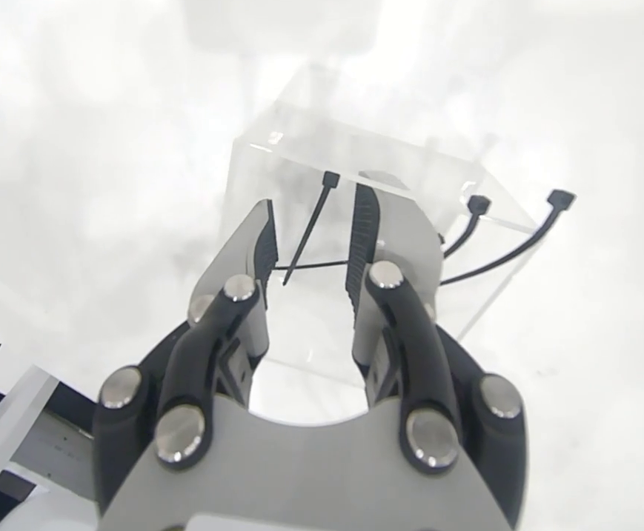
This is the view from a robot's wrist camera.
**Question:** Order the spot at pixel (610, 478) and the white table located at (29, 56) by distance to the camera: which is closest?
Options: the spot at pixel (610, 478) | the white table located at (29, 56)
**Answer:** the white table located at (29, 56)

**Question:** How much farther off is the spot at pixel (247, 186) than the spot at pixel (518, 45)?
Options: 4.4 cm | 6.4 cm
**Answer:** 4.4 cm

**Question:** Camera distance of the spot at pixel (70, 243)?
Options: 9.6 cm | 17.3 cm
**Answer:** 17.3 cm

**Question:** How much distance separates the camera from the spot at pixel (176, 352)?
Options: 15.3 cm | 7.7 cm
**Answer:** 7.7 cm

